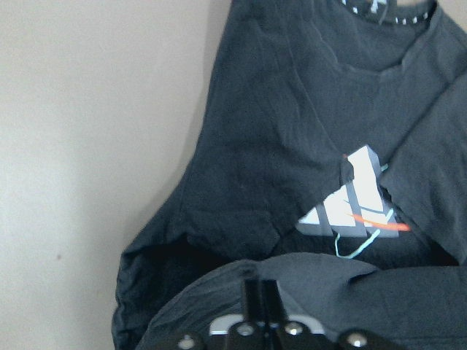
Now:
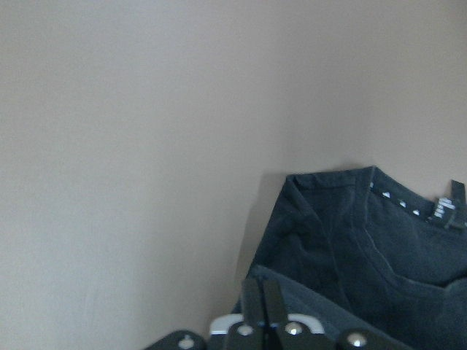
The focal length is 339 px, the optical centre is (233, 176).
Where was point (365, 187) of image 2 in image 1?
out of view
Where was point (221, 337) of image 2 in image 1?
on the gripper
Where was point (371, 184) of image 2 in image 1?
out of view
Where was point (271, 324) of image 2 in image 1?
on the gripper
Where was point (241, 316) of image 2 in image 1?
on the gripper
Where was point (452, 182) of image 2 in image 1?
out of view
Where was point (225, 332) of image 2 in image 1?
on the gripper
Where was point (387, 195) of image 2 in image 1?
out of view
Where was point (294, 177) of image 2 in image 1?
out of view
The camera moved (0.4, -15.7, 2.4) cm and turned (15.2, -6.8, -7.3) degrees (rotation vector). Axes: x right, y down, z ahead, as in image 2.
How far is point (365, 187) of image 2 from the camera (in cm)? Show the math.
In image 1: out of view, so can't triangulate
Depth ≈ 35.0 cm
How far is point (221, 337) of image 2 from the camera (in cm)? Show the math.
In image 1: it moves with the camera, so can't triangulate
Depth ≈ 11.4 cm
